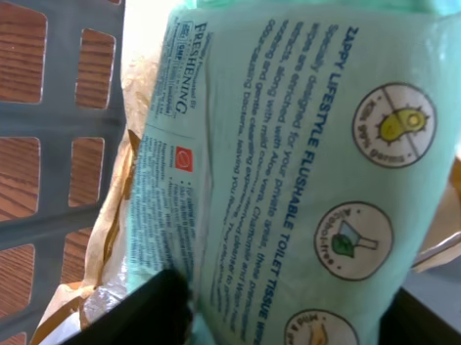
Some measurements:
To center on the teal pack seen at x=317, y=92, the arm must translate right.
